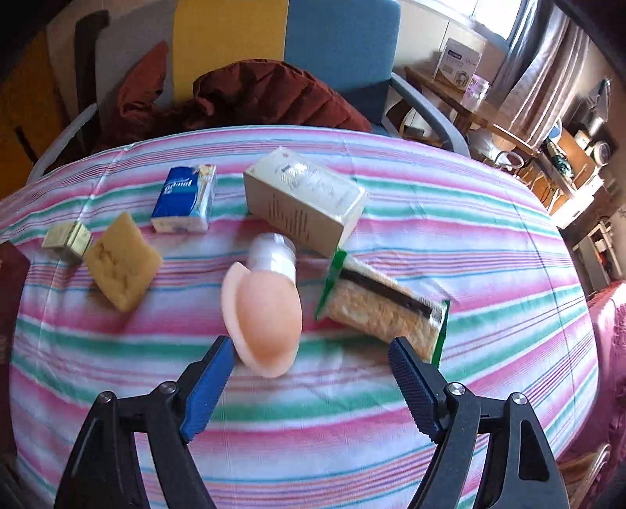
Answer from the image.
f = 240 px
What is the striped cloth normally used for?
It is used to cover and protect a table.
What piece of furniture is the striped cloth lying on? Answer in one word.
Table
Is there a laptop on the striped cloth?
No, there is no laptop on the striped cloth.
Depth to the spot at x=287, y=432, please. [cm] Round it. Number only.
14
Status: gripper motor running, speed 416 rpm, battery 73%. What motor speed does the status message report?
416 rpm
